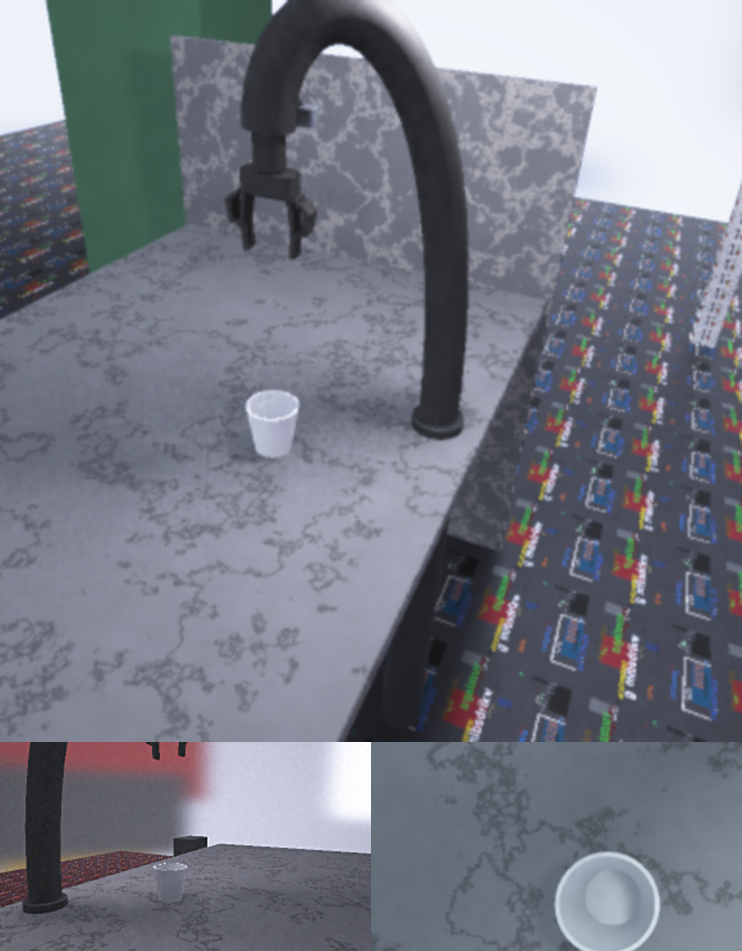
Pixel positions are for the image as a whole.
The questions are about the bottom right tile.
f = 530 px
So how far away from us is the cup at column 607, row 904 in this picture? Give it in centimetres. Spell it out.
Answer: forty-nine centimetres
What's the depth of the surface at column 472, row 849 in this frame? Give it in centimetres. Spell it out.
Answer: fifty-two centimetres
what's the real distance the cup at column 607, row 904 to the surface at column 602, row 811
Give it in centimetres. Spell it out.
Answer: nine centimetres
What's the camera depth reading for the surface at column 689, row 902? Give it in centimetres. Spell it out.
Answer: forty-eight centimetres
